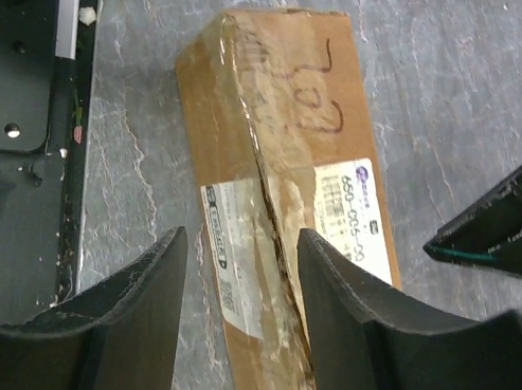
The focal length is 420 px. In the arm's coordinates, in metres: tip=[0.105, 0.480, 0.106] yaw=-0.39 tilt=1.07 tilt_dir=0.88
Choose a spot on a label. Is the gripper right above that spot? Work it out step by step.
Label: at (227, 202)
Where the gripper would land: (165, 240)
Gap right in the picture ≈ 0.021 m
Gap up in the picture ≈ 0.018 m
Picture right, in the arm's axes = (cos(yaw), sin(yaw)) = (cos(-0.39), sin(-0.39)) = (0.925, -0.380)
Picture up, in the arm's axes = (-sin(yaw), cos(yaw)) = (0.380, 0.925)
Move = gap right * picture right + gap up * picture up = 0.021 * (0.925, -0.380) + 0.018 * (0.380, 0.925) = (0.026, 0.009) m
Goal = tip + move = (0.105, 0.480) + (0.026, 0.009) = (0.131, 0.489) m
Distance to move = sqrt(0.026^2 + 0.009^2) = 0.028 m
Lined up (within 0.02 m)? 0.028 >= 0.02, so no
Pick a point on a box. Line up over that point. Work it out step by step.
Box: at (279, 128)
Where the gripper would land: (165, 240)
Gap right in the picture ≈ 0.028 m
Gap up in the picture ≈ 0.048 m
Picture right, in the arm's axes = (cos(yaw), sin(yaw)) = (cos(-0.39), sin(-0.39)) = (0.925, -0.380)
Picture up, in the arm's axes = (-sin(yaw), cos(yaw)) = (0.380, 0.925)
Move = gap right * picture right + gap up * picture up = 0.028 * (0.925, -0.380) + 0.048 * (0.380, 0.925) = (0.044, 0.034) m
Goal = tip + move = (0.105, 0.480) + (0.044, 0.034) = (0.149, 0.514) m
Distance to move = sqrt(0.044^2 + 0.034^2) = 0.056 m
Already lined up (within 0.02 m)? 0.056 >= 0.02, so no
